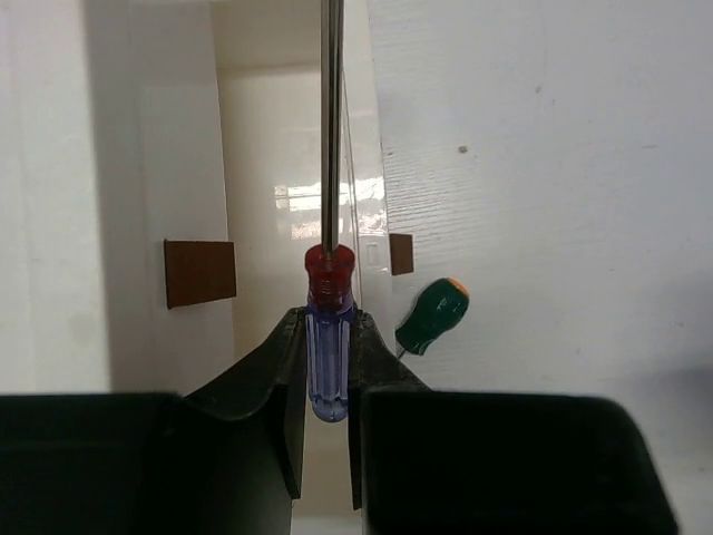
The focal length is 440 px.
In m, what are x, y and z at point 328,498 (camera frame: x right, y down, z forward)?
(-0.009, 0.107, 0.205)

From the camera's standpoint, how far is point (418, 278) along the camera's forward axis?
33.9cm

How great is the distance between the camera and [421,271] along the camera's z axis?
338mm

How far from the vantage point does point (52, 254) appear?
92mm

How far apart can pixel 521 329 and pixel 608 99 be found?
0.615 feet

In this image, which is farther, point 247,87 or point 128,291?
point 247,87

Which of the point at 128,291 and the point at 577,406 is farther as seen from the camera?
the point at 128,291

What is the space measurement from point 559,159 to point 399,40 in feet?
0.503

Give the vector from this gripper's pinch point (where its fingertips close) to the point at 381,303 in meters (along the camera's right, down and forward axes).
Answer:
(0.020, -0.003, 0.042)

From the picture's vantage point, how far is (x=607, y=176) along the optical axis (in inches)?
13.09

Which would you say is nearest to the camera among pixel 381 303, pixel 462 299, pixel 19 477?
pixel 19 477

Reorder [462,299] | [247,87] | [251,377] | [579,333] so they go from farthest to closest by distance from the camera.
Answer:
[579,333] → [462,299] → [247,87] → [251,377]

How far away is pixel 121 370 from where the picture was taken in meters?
0.099

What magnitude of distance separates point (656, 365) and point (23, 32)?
41.2cm

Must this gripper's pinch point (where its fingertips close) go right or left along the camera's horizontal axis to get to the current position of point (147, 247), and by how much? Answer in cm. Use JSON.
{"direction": "left", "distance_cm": 4.7}

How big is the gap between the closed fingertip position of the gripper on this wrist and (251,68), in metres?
0.181

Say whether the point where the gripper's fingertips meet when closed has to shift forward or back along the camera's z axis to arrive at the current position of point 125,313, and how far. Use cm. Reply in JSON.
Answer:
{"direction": "back", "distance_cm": 4.9}

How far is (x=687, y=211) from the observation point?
0.331 m

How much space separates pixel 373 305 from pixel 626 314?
0.823 ft

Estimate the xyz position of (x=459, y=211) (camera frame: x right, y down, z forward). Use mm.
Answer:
(86, -47, 336)

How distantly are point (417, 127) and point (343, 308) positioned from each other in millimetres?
240

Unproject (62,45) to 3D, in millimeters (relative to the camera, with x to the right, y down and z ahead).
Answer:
(-62, -49, 94)

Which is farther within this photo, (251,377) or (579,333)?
(579,333)

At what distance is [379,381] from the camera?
86 mm

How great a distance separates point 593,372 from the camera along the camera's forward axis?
0.337m

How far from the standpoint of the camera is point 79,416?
3.3cm

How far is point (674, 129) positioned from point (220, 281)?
362 mm
